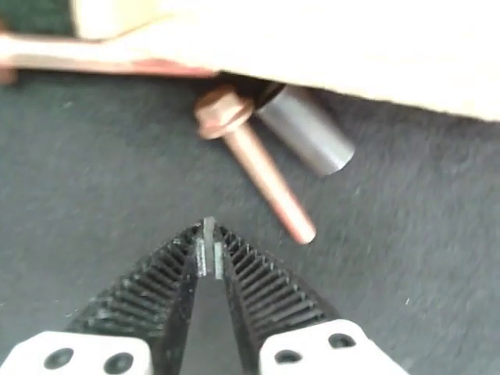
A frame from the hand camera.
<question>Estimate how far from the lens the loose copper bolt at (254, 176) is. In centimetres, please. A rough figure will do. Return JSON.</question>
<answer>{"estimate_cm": 13}</answer>
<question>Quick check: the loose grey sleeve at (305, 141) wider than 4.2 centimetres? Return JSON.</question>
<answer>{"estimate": false}</answer>
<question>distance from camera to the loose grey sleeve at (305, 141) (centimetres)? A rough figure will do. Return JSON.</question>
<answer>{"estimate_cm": 12}</answer>
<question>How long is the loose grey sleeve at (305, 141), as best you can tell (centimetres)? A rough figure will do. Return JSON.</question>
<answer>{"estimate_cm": 4}</answer>
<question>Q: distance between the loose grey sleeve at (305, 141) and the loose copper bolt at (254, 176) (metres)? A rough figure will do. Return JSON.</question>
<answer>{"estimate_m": 0.02}</answer>
